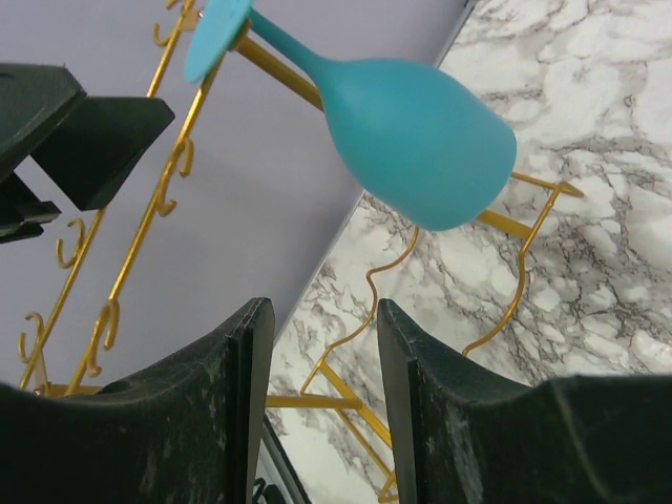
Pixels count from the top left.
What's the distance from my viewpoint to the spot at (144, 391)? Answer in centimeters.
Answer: 6.9
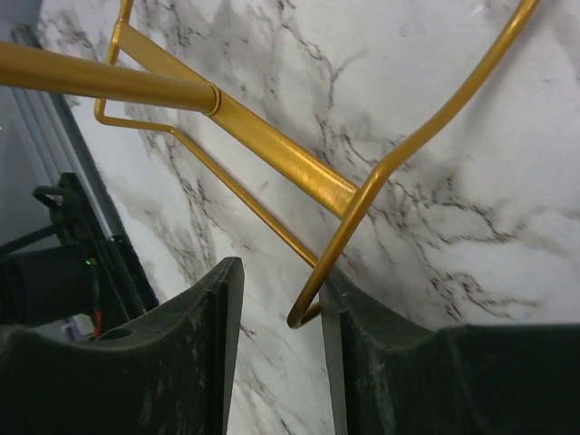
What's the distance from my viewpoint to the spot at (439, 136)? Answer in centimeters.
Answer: 13.3
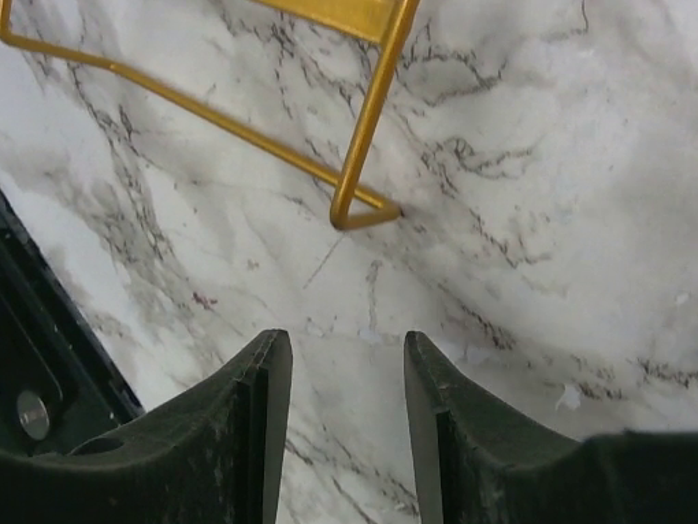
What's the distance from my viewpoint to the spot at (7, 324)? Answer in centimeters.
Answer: 30.9
